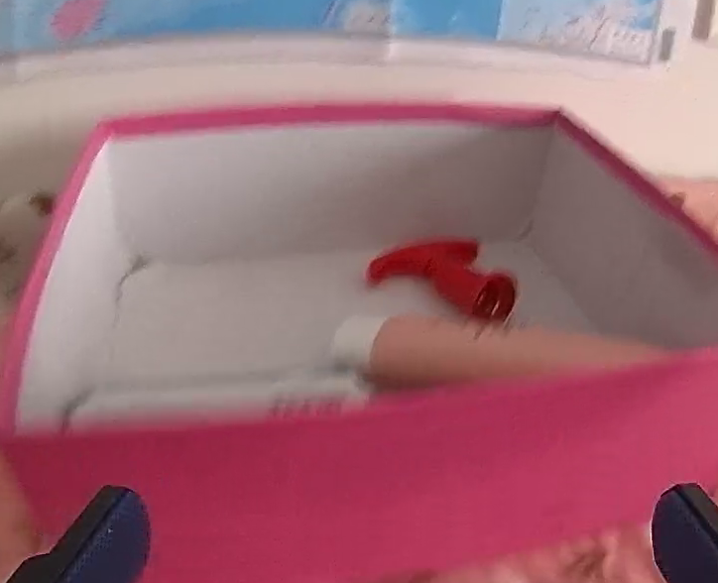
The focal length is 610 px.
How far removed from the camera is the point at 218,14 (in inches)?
13.39

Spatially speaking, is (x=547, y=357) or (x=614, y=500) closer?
(x=614, y=500)

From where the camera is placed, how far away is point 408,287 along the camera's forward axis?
0.37 meters

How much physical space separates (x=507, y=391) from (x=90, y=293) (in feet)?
0.70

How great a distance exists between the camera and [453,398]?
16.2cm

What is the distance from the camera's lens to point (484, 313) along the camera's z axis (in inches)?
13.35

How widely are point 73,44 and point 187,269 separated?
0.16 meters

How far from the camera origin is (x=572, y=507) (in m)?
0.22

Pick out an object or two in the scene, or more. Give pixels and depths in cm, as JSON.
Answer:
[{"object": "red corkscrew", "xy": [439, 275], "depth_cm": 36.4}, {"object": "white cap", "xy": [358, 344], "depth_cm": 29.1}, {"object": "open pink box", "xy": [360, 458], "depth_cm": 16.9}]

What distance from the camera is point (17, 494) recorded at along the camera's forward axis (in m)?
0.24

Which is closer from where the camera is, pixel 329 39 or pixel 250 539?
pixel 250 539

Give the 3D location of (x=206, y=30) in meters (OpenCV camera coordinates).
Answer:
(-0.095, -0.160, 0.343)

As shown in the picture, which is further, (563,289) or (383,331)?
(563,289)

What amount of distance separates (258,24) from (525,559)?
0.33 m

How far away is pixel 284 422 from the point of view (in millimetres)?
153

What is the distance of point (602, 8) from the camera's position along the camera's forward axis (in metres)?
0.37

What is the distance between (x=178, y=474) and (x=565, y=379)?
0.371ft

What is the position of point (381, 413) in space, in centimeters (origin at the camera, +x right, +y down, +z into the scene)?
(0.6, 3.2, 15.9)
